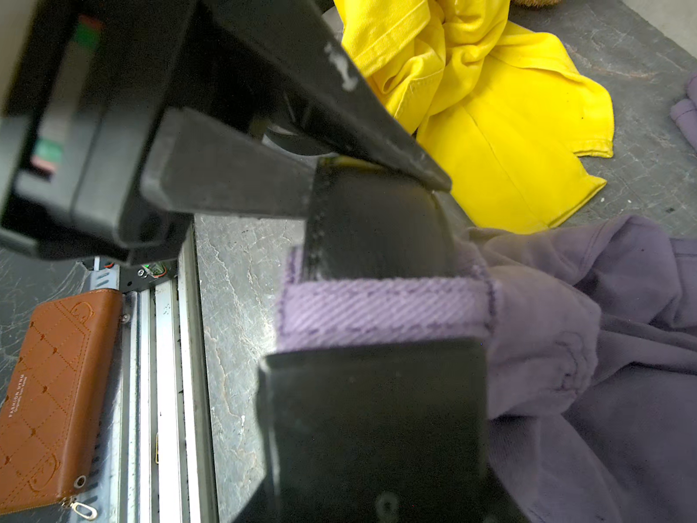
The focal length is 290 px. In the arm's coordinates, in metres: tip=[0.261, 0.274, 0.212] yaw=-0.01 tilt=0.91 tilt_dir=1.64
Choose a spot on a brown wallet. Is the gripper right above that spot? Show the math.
Brown wallet: at (40, 454)
Going straight down, the gripper lands at: (406, 418)
Offset right in the image ~ -0.346 m
Offset up in the image ~ -0.033 m
Image right, in the arm's axes = (cos(yaw), sin(yaw)) = (cos(-0.01), sin(-0.01)) = (1.000, -0.010)
Image up, in the arm's axes = (-sin(yaw), cos(yaw)) = (0.010, 1.000)
Move = offset right * image right + offset up * image up = -0.346 * (1.000, -0.010) + (-0.033) * (0.010, 1.000) = (-0.346, -0.030) m
New position = tip + move = (0.261, 0.274) + (-0.346, -0.030) = (-0.085, 0.244) m
Length of the move = sqrt((-0.346)**2 + (-0.030)**2) = 0.347 m
Lined up (within 0.02 m)? 0.347 >= 0.02, so no
